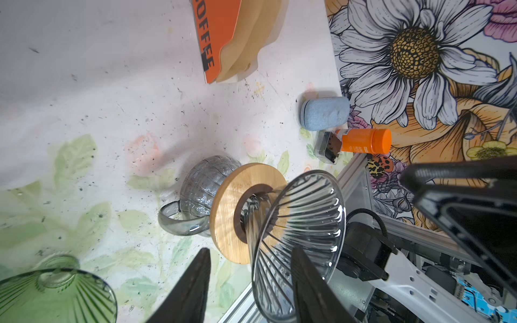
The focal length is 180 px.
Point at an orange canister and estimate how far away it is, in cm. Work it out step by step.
Position in the image: (361, 140)
Edges: (364, 129), (364, 152)
Span in pixels = 152 - 129 = 23 px
Actual span: about 5.0 cm
Depth = focal length * actual span / span in pixels = 180 * 5.0 / 23 = 39.1 cm
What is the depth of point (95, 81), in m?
0.190
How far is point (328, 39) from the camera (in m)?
0.416
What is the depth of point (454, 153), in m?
0.425
